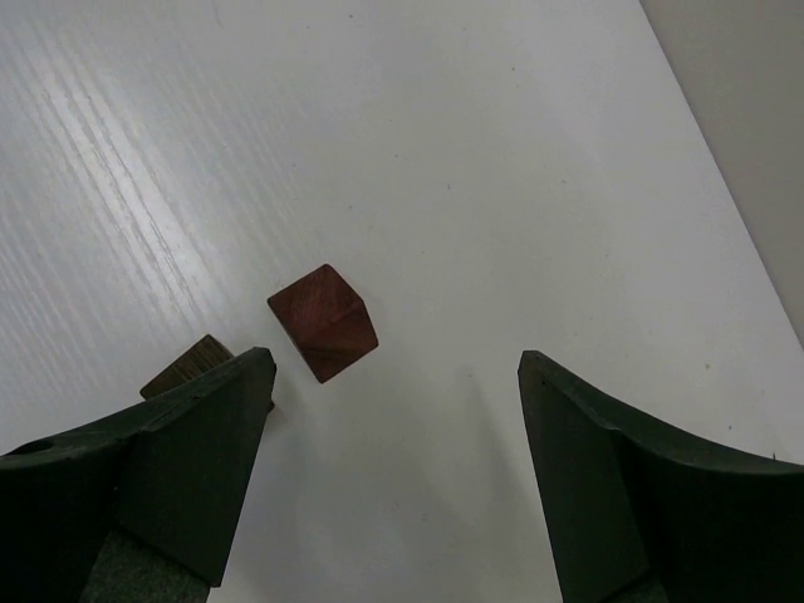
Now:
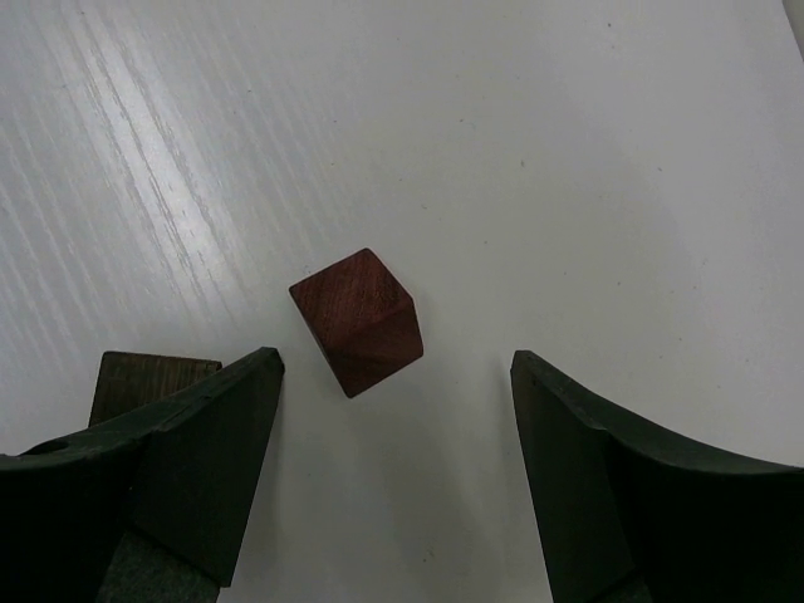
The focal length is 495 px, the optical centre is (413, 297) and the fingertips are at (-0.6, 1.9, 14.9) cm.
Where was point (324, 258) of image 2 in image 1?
[293, 274]
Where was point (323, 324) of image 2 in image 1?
[295, 325]
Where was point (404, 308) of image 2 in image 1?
[357, 308]
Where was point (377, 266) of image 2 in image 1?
[335, 278]
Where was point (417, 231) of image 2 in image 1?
[366, 247]
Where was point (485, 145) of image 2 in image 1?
[419, 174]
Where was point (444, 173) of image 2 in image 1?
[385, 200]
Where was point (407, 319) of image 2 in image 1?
[361, 317]
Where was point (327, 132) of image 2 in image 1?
[288, 174]
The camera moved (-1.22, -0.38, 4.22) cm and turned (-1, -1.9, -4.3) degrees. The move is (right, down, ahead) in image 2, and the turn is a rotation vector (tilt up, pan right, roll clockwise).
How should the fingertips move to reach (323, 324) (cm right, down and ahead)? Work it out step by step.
Match in image 1: (295, 325)
Lens distortion: small
With the camera's turn undone = (295, 325) rotated by (1, 1.9, 4.3) degrees = (311, 308)
Disparity in y = 308 - 324 = -16 px
Pixels from centre = 308 - 297 = 11 px
Depth = (focal length * move down - pixels from centre * move ahead) / disparity = (495 * (-0.38) - 11 * 4.22) / (-16) = (-188.1 - 46.42) / (-16) = -234.52 / (-16) = 14.7 cm
Right of the camera = (x - centre x) * depth / focal length = (323 - 413) * 14.7 / 495 = -2.7 cm
Down from the camera = (y - centre y) * depth / focal length = (324 - 297) * 14.7 / 495 = 0.8 cm
Offset = (right, down, depth) - fingertips = (-2.7, 0.8, 14.7) - (-0.6, 1.9, 14.9) = (-2.1, -1.1, -0.2) cm
Between the fingers? maybe
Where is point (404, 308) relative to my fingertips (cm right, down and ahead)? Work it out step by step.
Match in image 1: (357, 308)
Lens distortion: small
With the camera's turn undone = (357, 308) rotated by (1, 1.9, 4.3) degrees = (373, 296)
Disparity in x = 373 - 404 = -31 px
Pixels from centre = 373 - 413 = -40 px
Depth = (focal length * move right - pixels from centre * move ahead) / disparity = (495 * (-1.22) - (-40) * 4.22) / (-31) = (-603.9 - (-168.8)) / (-31) = -435.1 / (-31) = 14.0 cm
Right of the camera = (x - centre x) * depth / focal length = (404 - 413) * 14.0 / 495 = -0.3 cm
Down from the camera = (y - centre y) * depth / focal length = (308 - 297) * 14.0 / 495 = 0.3 cm
Offset = (right, down, depth) - fingertips = (-0.3, 0.3, 14.0) - (-0.6, 1.9, 14.9) = (0.3, -1.6, -0.9) cm
Between the fingers? maybe
